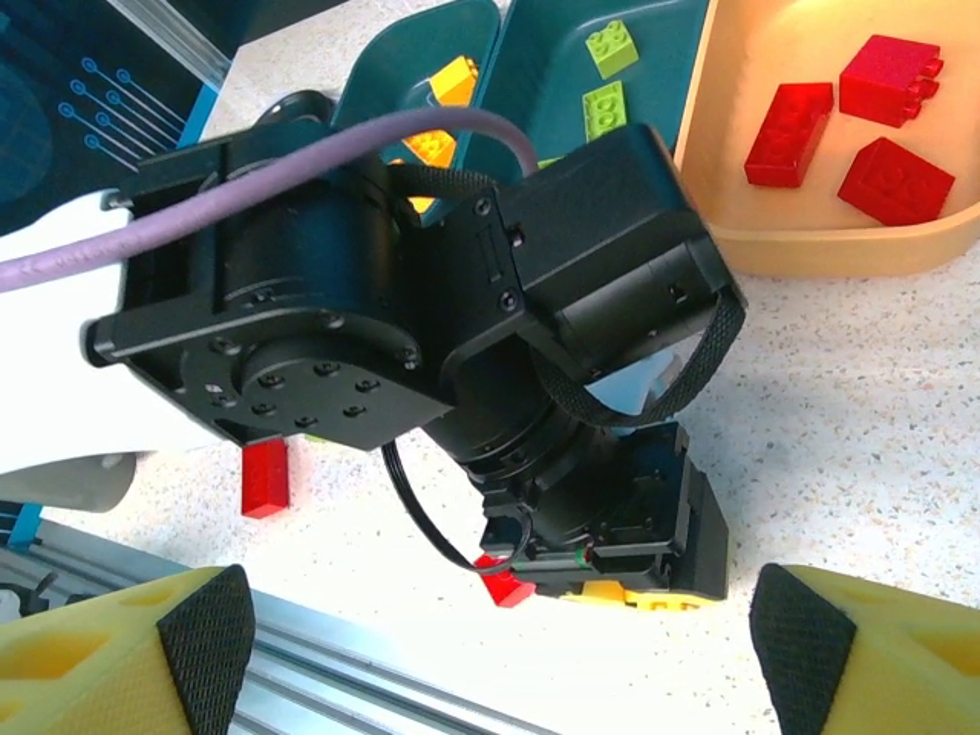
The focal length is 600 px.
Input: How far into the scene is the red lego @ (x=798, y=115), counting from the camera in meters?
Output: 0.368
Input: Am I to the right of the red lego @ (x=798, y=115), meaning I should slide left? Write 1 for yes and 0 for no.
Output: 0
